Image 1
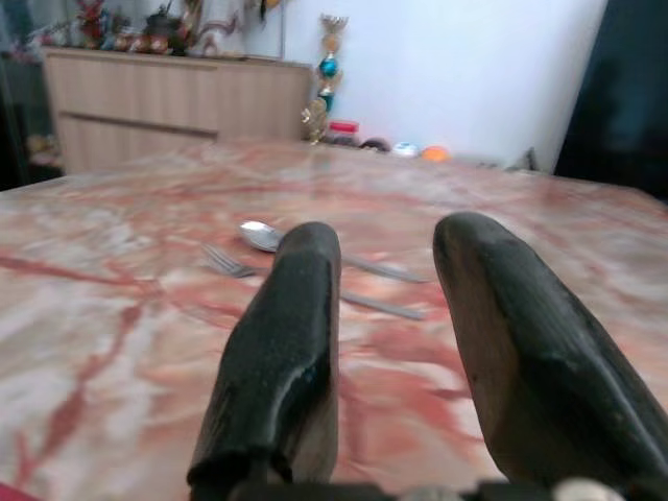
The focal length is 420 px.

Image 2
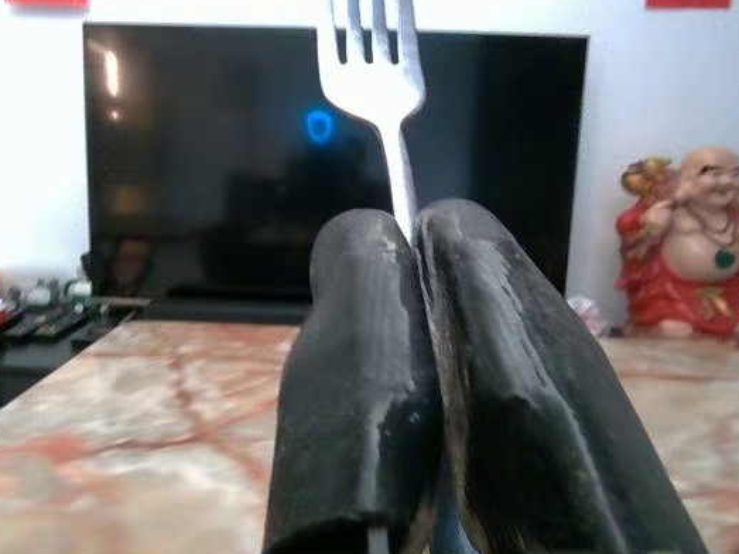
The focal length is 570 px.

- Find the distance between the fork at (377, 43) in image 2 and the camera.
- approx. 11.8 cm
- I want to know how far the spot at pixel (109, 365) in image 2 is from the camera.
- approx. 65.0 cm
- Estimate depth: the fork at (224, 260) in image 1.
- approx. 38.4 cm
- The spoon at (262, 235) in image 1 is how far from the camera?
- approx. 39.7 cm
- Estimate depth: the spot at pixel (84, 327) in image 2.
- approx. 123.4 cm
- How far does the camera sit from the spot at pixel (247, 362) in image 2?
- approx. 67.9 cm
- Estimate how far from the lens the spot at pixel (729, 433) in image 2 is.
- approx. 55.7 cm
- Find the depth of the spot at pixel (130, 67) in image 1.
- approx. 107.9 cm
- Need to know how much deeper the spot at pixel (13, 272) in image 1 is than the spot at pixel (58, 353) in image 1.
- approx. 8.2 cm
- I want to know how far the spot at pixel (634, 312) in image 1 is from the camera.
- approx. 35.3 cm
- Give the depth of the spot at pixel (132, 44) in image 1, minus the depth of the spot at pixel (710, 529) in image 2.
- 69.4 cm
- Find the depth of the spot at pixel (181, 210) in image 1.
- approx. 49.8 cm
